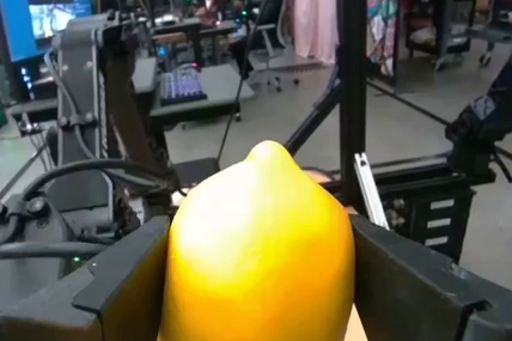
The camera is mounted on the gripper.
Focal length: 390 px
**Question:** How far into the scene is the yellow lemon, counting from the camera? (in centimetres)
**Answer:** 8.1

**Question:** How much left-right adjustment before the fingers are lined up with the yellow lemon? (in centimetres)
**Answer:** 0.3 left

